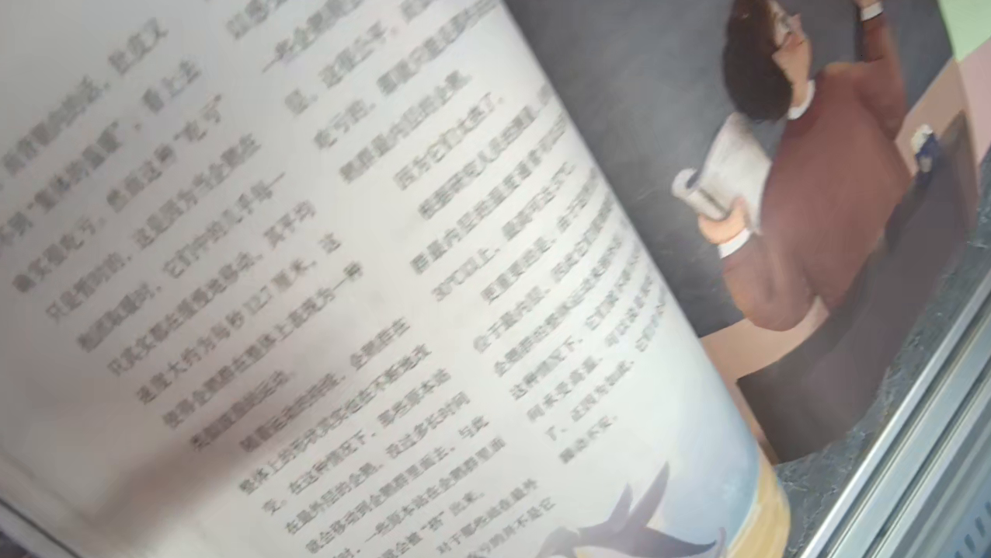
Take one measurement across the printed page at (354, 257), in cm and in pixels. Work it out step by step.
Real size ≈ 16.7 cm
Opposite edges: (68, 545), (541, 70)
Size in pixels = √((541 − 68)² + (545 − 70)²) = 670 px
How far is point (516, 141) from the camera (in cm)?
12.4
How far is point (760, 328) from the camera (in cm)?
18.2
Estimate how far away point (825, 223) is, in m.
0.182
